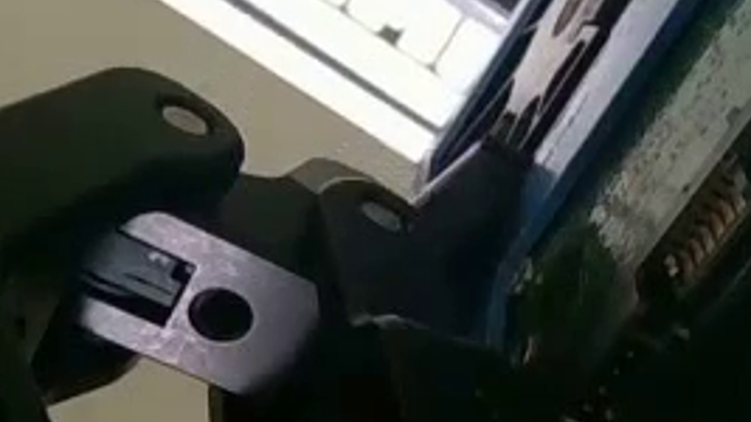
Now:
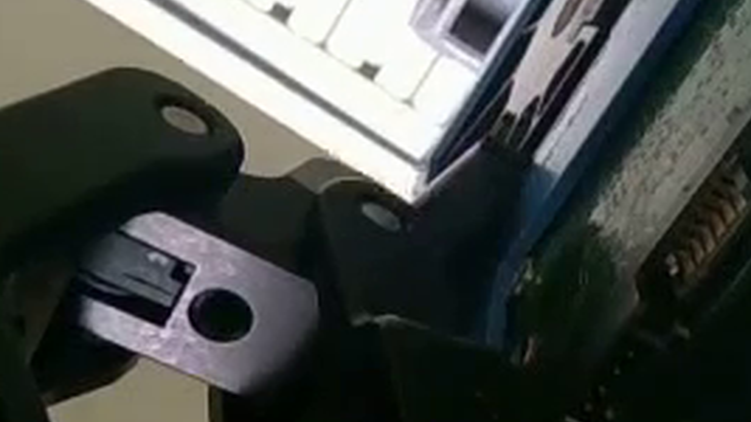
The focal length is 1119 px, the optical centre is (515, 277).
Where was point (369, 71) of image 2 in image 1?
[391, 36]
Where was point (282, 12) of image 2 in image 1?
out of view
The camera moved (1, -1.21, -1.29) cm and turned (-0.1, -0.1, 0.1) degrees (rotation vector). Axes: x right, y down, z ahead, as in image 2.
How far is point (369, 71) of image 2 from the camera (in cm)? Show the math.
In image 1: (391, 36)
Lens distortion: small
Corrected for the turn = (391, 36) rotated by (0.1, 0.1, -0.1) degrees = (393, 34)
Parallax in y = 34 - 71 = -37 px
Pixels from centre = 34 - 277 = -243 px
Depth = (focal length * move down - pixels from centre * move ahead) / parallax = (1119 * (-1.21) - (-243) * (-1.29)) / (-37) = (-1353.99 - 313.47) / (-37) = -1667.46 / (-37) = 45.1 cm
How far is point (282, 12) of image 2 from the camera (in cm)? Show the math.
In image 1: out of view, so can't triangulate
Depth ~ 43.4 cm
